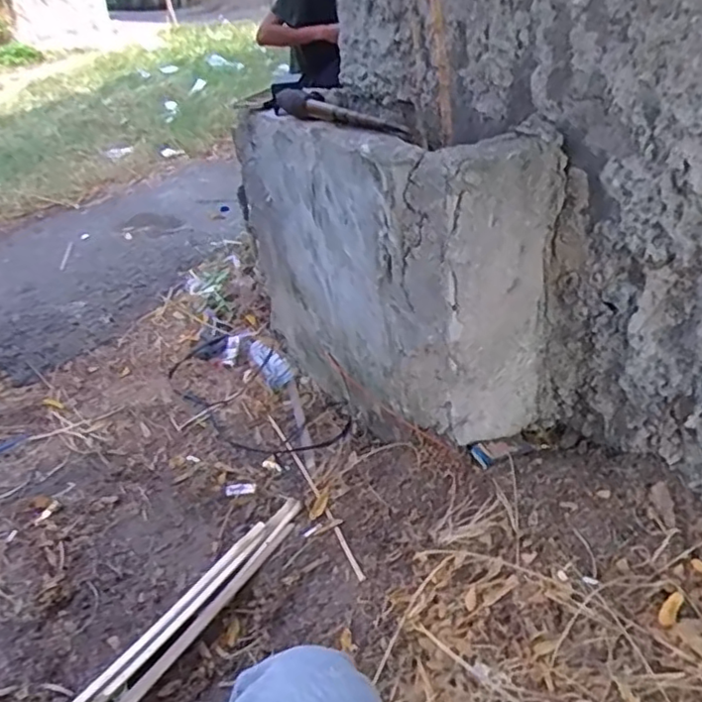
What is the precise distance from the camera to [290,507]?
47.41 inches

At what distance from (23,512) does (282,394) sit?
0.58 meters

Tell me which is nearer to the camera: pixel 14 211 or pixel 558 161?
pixel 558 161

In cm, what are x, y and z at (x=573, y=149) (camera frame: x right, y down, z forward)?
(33.6, -30.5, 97.6)

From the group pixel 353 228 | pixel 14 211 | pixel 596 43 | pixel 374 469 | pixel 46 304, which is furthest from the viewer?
pixel 14 211

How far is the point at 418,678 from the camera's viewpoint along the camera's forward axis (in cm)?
91.2

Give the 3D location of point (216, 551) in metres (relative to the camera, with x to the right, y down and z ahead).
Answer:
(-0.239, 0.357, 1.149)

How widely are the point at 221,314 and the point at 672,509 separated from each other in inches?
46.49

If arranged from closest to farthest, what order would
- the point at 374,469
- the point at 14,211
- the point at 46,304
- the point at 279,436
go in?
the point at 374,469
the point at 279,436
the point at 46,304
the point at 14,211

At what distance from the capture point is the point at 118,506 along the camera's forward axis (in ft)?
4.27

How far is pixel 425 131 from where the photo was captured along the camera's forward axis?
48.41 inches

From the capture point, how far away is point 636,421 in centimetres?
106.3

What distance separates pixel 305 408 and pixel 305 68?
1.73 m

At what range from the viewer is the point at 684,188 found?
83.8 centimetres

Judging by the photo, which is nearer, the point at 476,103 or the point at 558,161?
the point at 558,161

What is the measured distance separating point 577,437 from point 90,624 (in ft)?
2.98

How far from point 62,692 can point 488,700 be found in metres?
0.63

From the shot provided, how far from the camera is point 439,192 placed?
0.93 metres

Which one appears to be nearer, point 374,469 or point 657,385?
point 657,385

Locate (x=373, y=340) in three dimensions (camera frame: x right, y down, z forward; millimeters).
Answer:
(41, -19, 1182)

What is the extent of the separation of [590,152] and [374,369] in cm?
52.6

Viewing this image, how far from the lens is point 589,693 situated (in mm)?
847

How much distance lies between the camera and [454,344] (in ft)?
3.48
